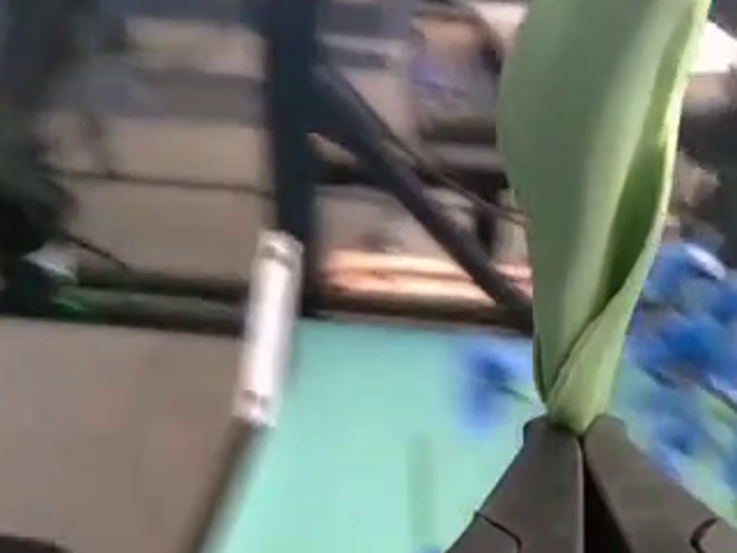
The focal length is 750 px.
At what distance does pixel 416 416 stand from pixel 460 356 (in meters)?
0.091

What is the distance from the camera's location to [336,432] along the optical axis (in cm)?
57.5

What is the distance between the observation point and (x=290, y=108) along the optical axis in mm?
575

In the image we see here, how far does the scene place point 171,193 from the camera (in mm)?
2862

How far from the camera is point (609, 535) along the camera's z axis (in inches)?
2.89

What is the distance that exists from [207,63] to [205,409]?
2657mm

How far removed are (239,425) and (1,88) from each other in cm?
32.4

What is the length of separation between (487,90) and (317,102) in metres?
0.530

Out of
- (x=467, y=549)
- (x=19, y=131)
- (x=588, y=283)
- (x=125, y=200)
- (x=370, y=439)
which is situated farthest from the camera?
(x=125, y=200)

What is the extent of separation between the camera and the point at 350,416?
0.591 metres

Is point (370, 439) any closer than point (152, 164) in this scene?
Yes

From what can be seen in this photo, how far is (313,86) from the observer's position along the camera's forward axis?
0.565m

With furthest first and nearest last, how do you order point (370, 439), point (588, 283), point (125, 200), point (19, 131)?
point (125, 200) > point (19, 131) > point (370, 439) > point (588, 283)

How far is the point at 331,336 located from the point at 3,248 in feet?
0.921

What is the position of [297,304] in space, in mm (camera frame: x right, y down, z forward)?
(-58, 24, 660)

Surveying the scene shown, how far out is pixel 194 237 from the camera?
101.17 inches

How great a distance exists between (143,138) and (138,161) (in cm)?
22.8

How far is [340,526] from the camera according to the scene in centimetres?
49.3

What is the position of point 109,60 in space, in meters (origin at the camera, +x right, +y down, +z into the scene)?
(-0.894, -0.757, 2.882)

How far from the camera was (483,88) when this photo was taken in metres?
1.053

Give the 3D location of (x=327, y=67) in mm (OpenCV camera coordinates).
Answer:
(-27, -150, 561)

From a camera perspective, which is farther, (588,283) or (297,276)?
(297,276)

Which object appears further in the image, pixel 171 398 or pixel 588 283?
pixel 171 398
